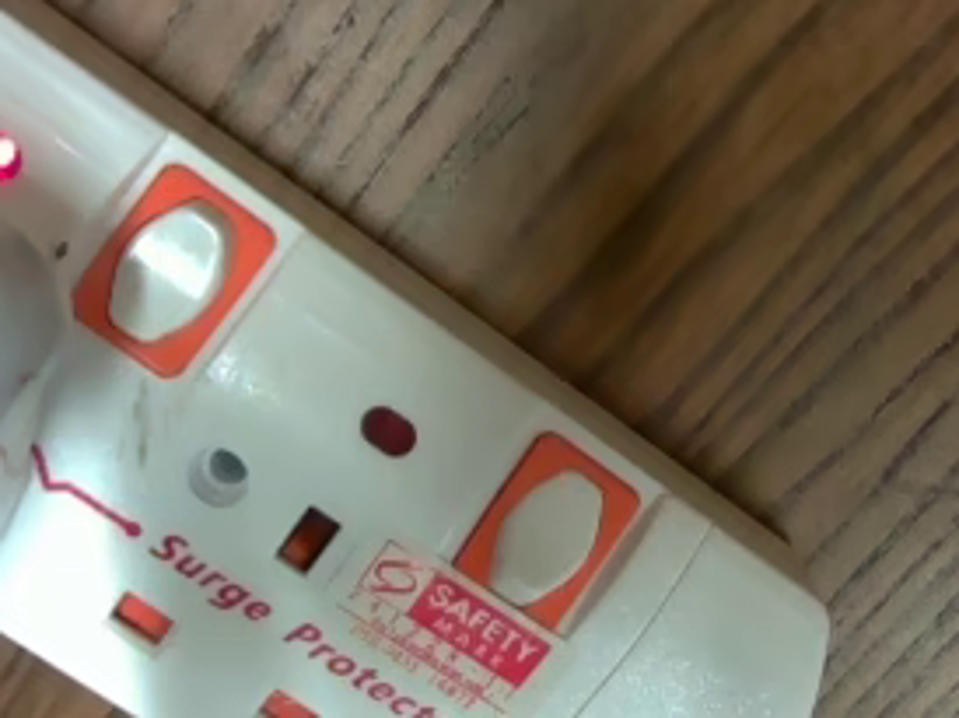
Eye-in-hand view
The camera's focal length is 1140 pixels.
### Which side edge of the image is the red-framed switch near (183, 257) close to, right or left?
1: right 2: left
2

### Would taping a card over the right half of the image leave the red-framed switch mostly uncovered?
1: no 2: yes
2

